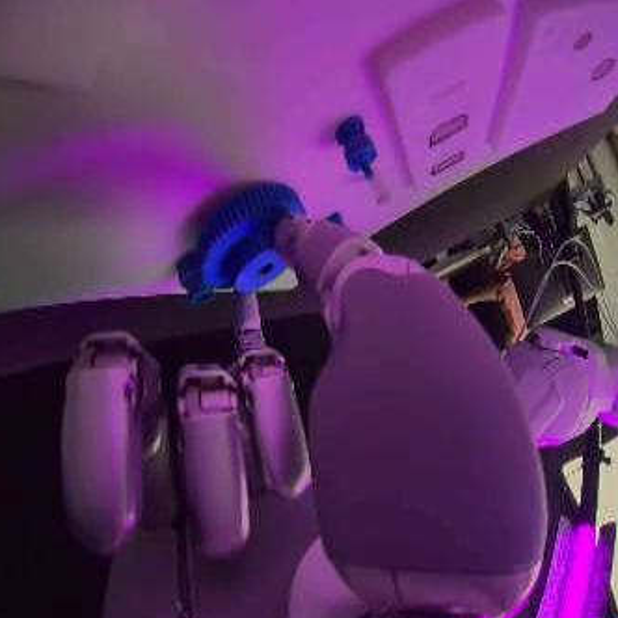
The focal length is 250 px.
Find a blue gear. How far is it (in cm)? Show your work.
Position in the image: (235, 248)
Endpoints: (192, 298), (294, 195)
Size in pixels = sqrt((294 - 192)**2 + (298 - 195)**2) = 145 px
Physical size ~ 7.3 cm
Depth = focal length * physical size / size in pixels = 250 * 7.3 / 145 = 12.6 cm
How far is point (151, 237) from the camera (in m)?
0.103
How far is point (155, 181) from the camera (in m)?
0.077
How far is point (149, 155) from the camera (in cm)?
6.6
